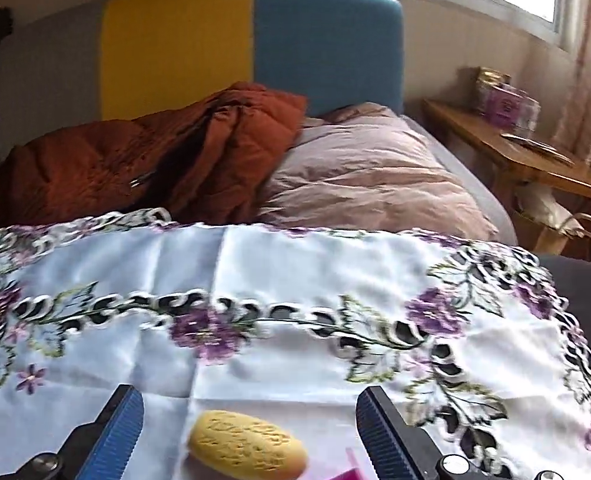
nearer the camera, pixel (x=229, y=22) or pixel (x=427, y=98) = pixel (x=229, y=22)
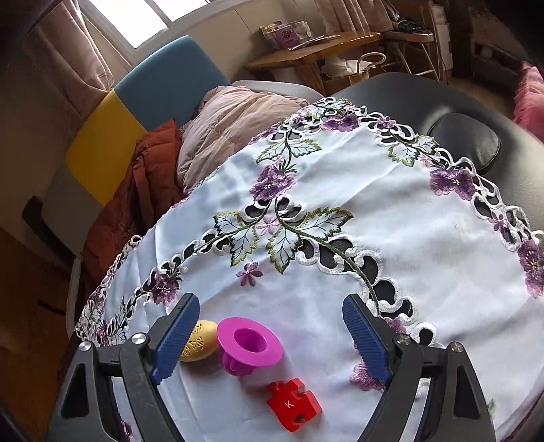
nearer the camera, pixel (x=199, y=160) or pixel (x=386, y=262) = pixel (x=386, y=262)
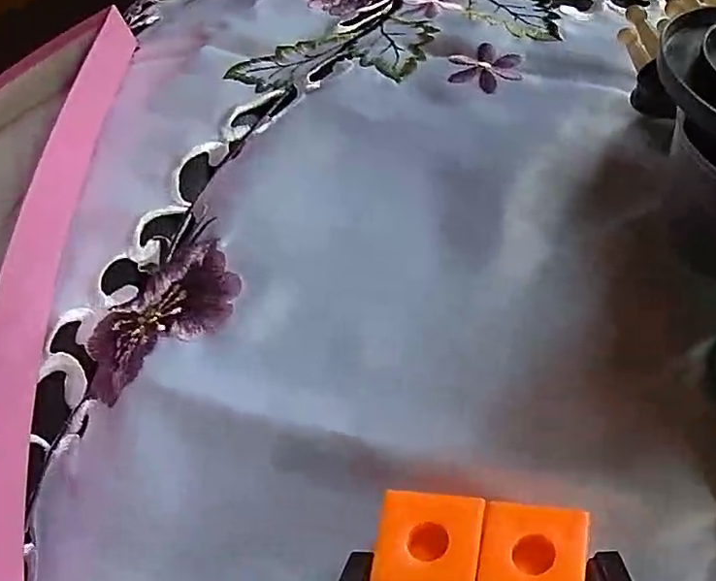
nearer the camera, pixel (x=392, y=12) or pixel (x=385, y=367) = pixel (x=385, y=367)
